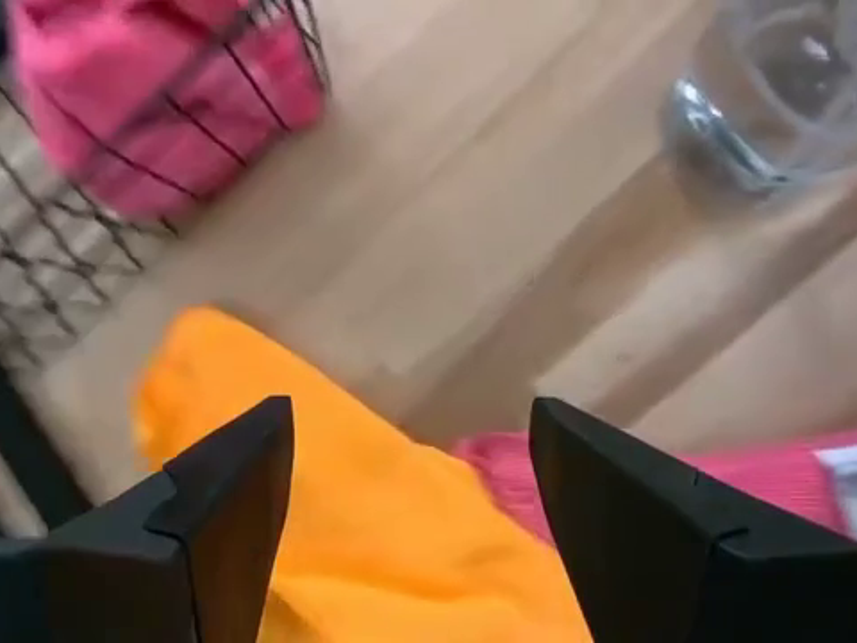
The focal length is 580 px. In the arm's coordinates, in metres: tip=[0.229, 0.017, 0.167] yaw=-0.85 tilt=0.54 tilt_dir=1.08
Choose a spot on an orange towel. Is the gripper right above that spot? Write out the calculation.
Orange towel: pixel (363, 518)
Going straight down, the gripper lands at: (465, 420)
Error right in the image ≈ -0.046 m
Error up in the image ≈ -0.043 m
Image right, in the arm's axes = (cos(yaw), sin(yaw)) = (cos(-0.85), sin(-0.85)) = (0.660, -0.751)
Image up, in the arm's axes = (-sin(yaw), cos(yaw)) = (0.751, 0.660)
Move = error right * image right + error up * image up = -0.046 * (0.660, -0.751) + (-0.043) * (0.751, 0.660) = (-0.063, 0.006) m
New position = tip + move = (0.229, 0.017) + (-0.063, 0.006) = (0.166, 0.023) m
Distance to move = sqrt((-0.063)^2 + 0.006^2) = 0.063 m
Lined up (within 0.02 m)? 0.063 >= 0.02, so no
